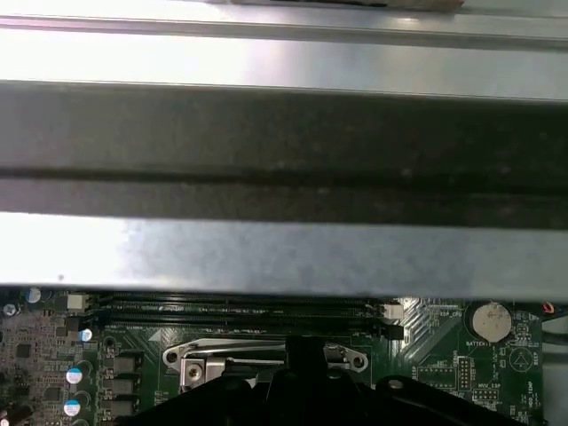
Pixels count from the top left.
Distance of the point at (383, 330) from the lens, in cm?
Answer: 17.4
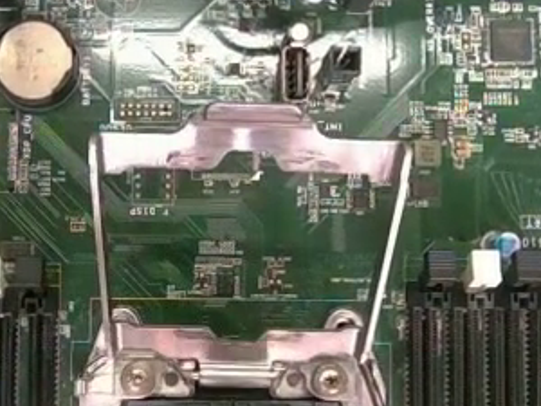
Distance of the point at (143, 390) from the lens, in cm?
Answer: 16.8
